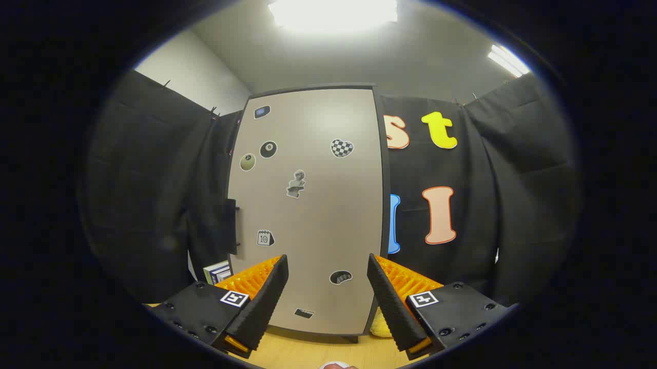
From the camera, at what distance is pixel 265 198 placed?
0.331m

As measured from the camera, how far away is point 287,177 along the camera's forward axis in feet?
1.091

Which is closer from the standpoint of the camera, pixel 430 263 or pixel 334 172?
pixel 334 172

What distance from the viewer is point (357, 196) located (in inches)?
12.41

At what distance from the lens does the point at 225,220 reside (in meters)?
0.305

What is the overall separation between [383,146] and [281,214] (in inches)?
10.22

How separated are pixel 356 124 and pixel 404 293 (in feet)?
1.143

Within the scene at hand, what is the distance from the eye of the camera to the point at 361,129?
13.02 inches

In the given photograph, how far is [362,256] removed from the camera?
300 millimetres

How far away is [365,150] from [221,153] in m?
1.058

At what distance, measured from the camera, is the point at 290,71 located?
1657 millimetres

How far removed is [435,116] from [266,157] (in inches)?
37.86

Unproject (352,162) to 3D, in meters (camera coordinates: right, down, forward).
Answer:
(0.038, -0.065, 0.324)

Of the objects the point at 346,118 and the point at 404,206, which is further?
the point at 404,206

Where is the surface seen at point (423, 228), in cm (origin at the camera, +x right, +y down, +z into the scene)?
(45.1, 21.6, 73.7)

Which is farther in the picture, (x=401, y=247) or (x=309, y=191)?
(x=401, y=247)

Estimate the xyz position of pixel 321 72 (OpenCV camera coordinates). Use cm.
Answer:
(-14.7, -177.4, 164.2)

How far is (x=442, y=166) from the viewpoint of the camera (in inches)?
29.40

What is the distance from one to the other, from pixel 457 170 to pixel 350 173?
0.737 meters

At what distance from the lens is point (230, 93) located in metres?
1.610

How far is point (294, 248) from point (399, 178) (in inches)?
26.89
